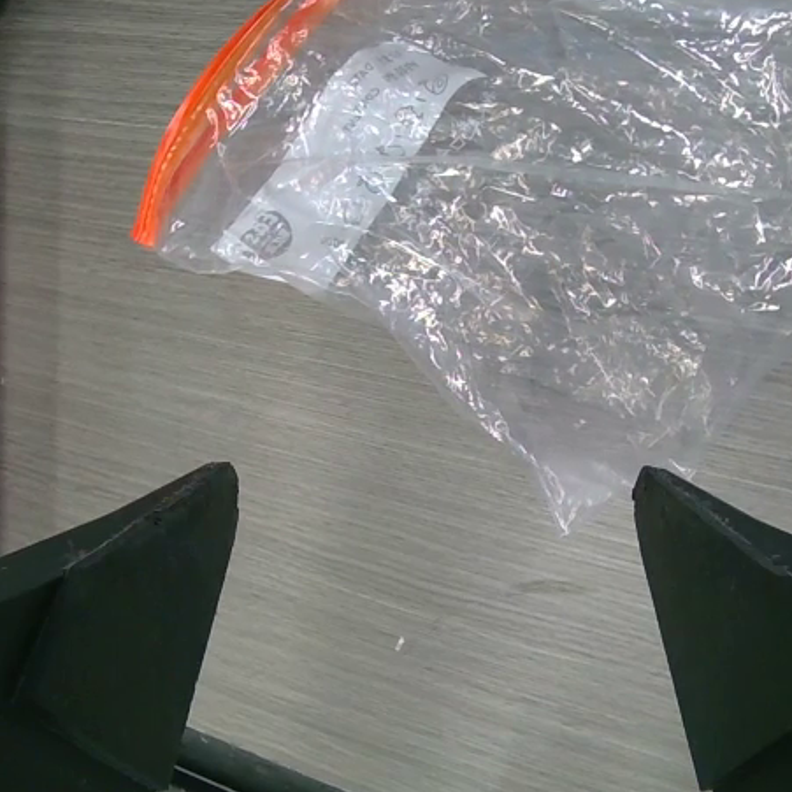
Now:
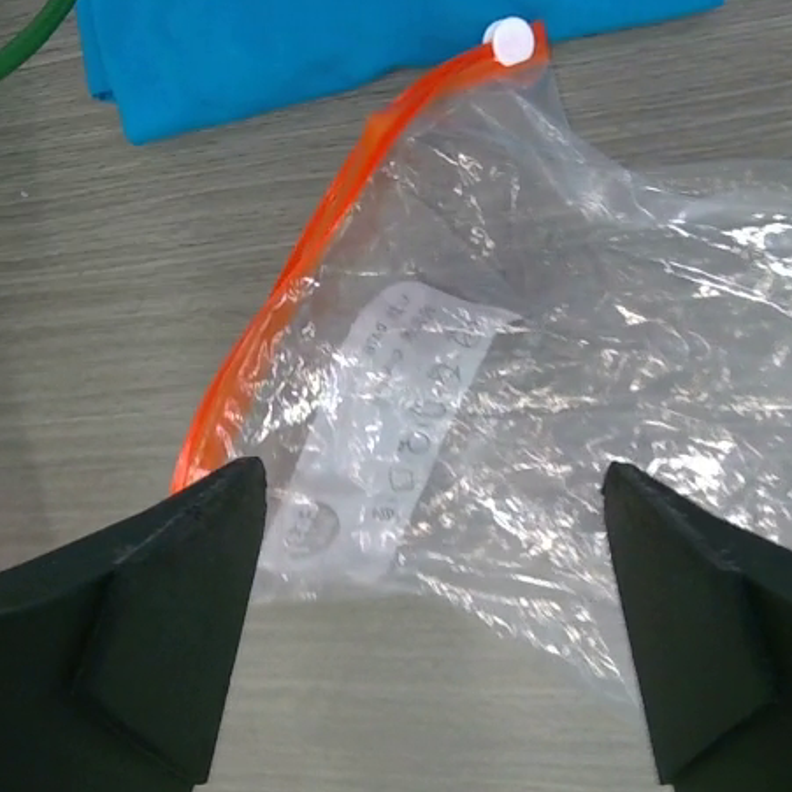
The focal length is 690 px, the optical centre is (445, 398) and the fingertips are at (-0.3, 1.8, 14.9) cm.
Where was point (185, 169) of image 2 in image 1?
out of view
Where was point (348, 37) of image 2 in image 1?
out of view
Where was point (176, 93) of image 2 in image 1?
out of view
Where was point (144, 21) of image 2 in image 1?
out of view
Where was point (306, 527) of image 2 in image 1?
[262, 232]
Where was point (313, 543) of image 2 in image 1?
[265, 249]
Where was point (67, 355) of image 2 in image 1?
[112, 63]
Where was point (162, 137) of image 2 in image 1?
out of view
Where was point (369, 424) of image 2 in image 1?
[337, 156]
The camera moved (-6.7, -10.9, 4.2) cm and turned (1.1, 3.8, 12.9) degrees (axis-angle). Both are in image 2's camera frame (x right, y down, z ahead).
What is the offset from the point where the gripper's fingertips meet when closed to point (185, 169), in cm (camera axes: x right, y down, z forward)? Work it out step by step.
Match in image 1: out of view, so can't triangulate
Depth: about 29.1 cm
Right of the camera = (x - centre x) * depth / focal length = (185 - 445) * 29.1 / 690 = -11.0 cm
Down from the camera = (y - centre y) * depth / focal length = (169 - 398) * 29.1 / 690 = -9.7 cm
From the fingertips = (right, down, depth) - fingertips = (-11.0, -9.7, 29.1) - (-0.3, 1.8, 14.9) = (-10.7, -11.5, 14.2) cm
Between the fingers? no
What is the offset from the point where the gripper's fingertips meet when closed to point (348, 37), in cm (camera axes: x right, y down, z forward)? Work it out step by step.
Match in image 1: out of view, so can't triangulate
Depth: about 25.1 cm
Right of the camera = (x - centre x) * depth / focal length = (348 - 445) * 25.1 / 690 = -3.5 cm
Down from the camera = (y - centre y) * depth / focal length = (37 - 398) * 25.1 / 690 = -13.1 cm
From the fingertips = (right, down, depth) - fingertips = (-3.5, -13.1, 25.1) - (-0.3, 1.8, 14.9) = (-3.2, -14.9, 10.2) cm
Between the fingers? no
